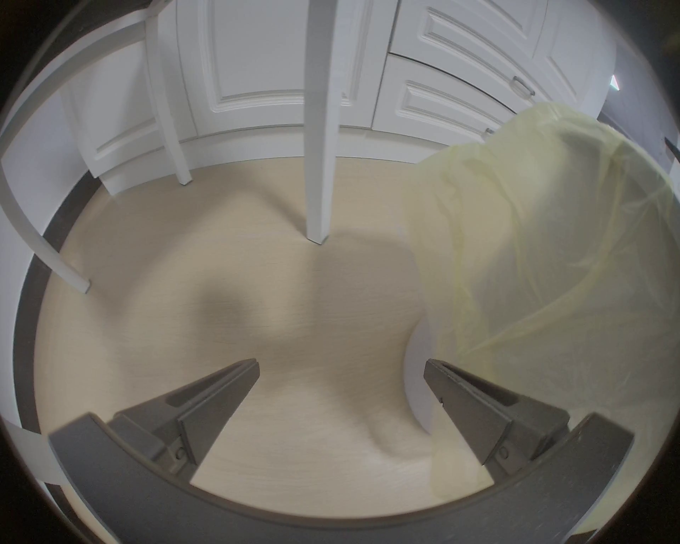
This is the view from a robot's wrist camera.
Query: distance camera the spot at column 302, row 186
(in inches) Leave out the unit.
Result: 13.5
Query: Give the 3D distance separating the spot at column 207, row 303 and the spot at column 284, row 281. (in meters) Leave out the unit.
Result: 0.107
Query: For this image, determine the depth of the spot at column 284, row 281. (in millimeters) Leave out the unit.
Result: 234
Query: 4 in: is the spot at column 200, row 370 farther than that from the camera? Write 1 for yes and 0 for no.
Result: 1
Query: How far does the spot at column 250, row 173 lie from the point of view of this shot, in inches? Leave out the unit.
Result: 14.1
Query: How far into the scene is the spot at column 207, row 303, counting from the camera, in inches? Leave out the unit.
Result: 8.0
